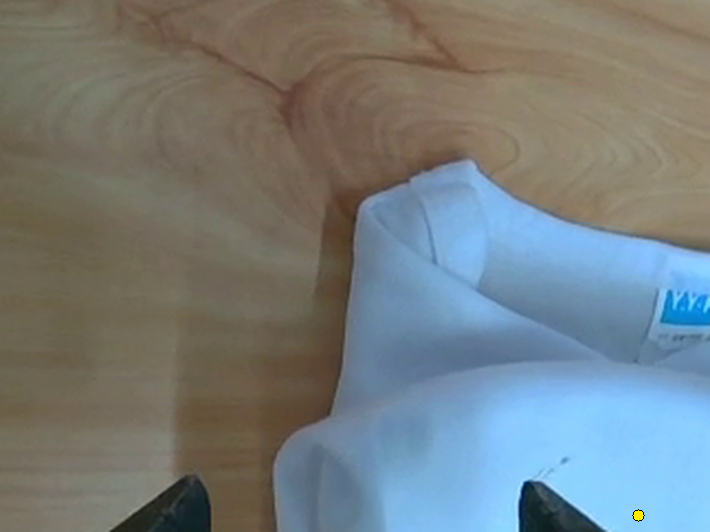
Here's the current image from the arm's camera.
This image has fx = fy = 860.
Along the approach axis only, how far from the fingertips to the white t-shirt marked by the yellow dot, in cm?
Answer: 1.9 cm
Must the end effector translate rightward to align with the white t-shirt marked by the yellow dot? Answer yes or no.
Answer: yes
